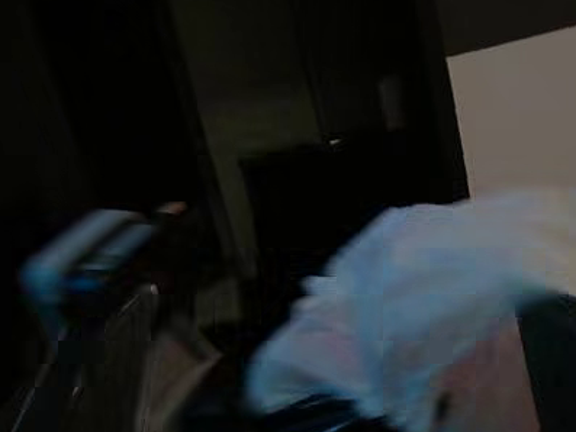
1. Is point (491,45) in excess of 410 millimetres from the lens? (yes/no)
Yes
2. I want to know how far point (463,129) is from the camera.
898 millimetres
3. How far off is point (434,31) from whoever took this picture?
889 millimetres
4. Can you estimate how far point (434,31) is from point (550,286)?
866 millimetres
5. Work out how far point (77,363) is from the camera's viewpoint.
78 millimetres
6. From this vantage point, how far off is point (547,306)?
85 millimetres
7. Looking at this photo, what's the depth of point (550,286)?
93 millimetres
8. Estimate the distance between the camera and point (433,61).
900 millimetres
